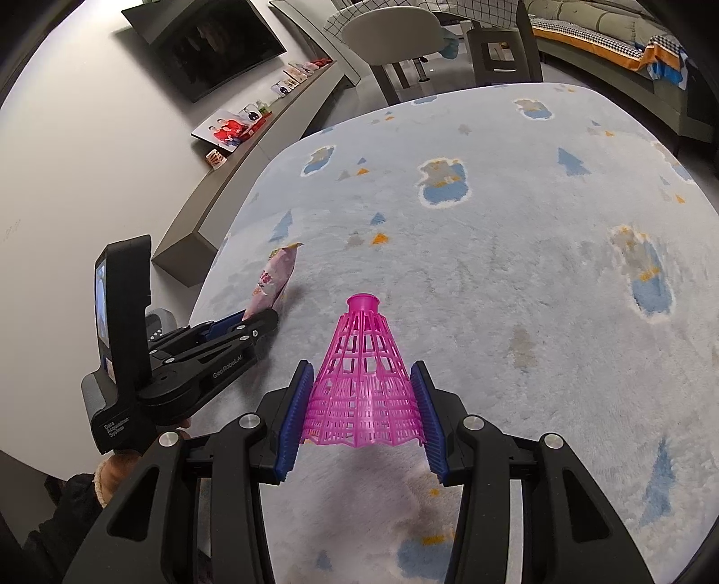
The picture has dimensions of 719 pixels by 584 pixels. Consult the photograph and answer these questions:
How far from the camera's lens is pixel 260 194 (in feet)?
1.406

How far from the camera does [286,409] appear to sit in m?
0.084

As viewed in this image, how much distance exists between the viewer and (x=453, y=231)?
220 mm

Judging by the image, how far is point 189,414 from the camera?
0.393 ft

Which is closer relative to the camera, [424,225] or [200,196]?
[424,225]

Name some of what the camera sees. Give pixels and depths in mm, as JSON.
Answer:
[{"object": "rug", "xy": [516, 251], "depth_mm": 185}, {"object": "pink plastic shuttlecock", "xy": [361, 382], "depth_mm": 101}]

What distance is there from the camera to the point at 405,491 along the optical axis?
0.454ft

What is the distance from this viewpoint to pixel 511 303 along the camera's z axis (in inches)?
6.65

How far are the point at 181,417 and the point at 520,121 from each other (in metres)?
0.459

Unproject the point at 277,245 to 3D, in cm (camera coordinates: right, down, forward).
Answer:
(-10.0, -7.4, 31.8)

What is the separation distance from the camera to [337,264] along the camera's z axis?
256 millimetres

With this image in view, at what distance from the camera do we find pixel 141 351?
4.38 inches

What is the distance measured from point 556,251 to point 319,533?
0.873 feet

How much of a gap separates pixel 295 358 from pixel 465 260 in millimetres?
158

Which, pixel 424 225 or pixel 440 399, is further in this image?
pixel 424 225

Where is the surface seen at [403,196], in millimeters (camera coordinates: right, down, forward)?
(44, -114, 268)

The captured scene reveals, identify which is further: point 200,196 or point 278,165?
point 200,196

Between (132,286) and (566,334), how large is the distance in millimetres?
253
